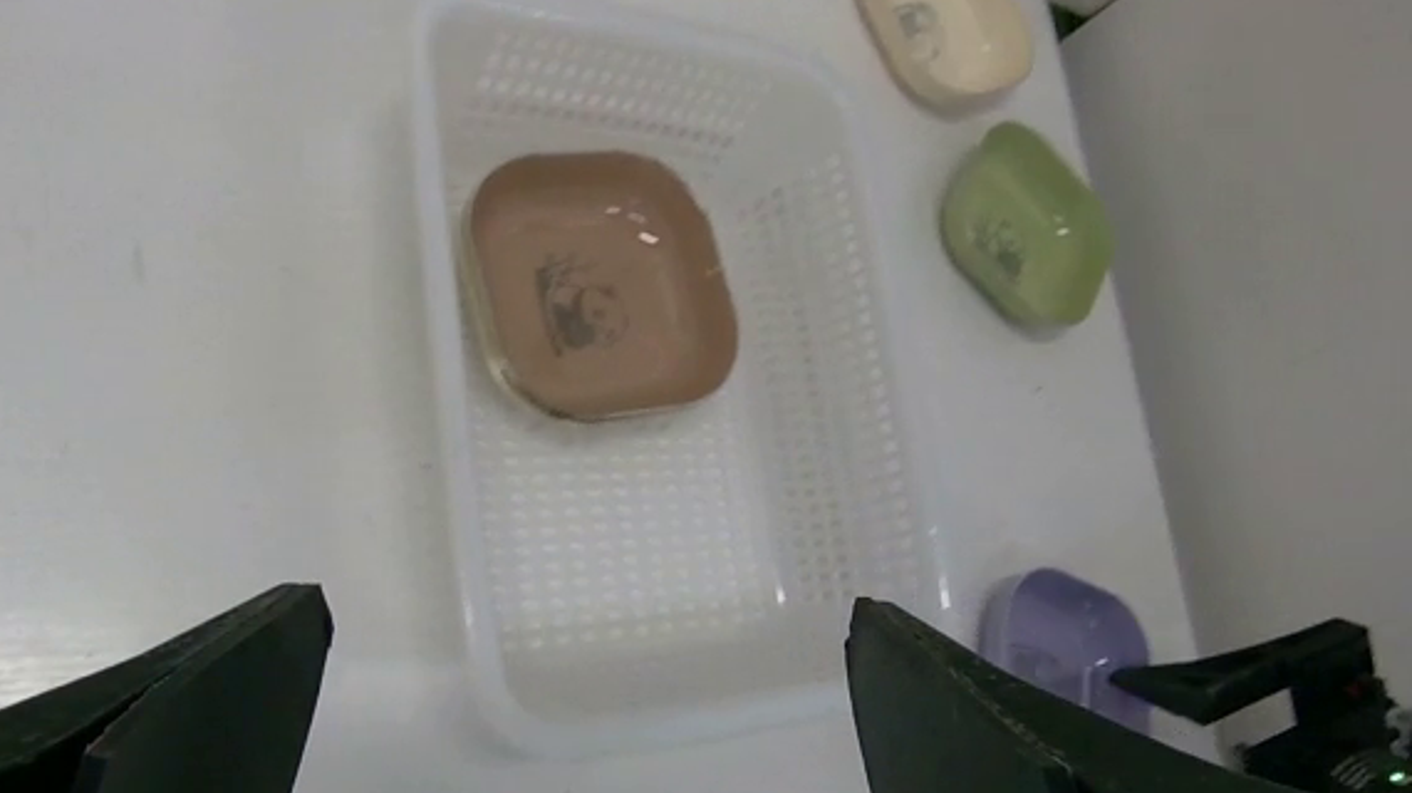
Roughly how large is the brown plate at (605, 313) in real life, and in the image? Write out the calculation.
Real span ~ 14.0 cm
Edge pixels: (577, 155), (620, 415)
Span in pixels = sqrt((620 - 577)**2 + (415 - 155)**2) = 264 px
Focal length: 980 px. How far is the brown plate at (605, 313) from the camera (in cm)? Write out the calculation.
Distance = focal length * real span / span in pixels = 980 * 14.0 / 264 = 52.0 cm
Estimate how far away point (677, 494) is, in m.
0.545
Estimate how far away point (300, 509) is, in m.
0.452
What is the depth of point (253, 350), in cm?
45.6
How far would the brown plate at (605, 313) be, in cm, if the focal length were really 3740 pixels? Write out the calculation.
Distance = focal length * real span / span in pixels = 3740 * 14.0 / 264 = 198.3 cm
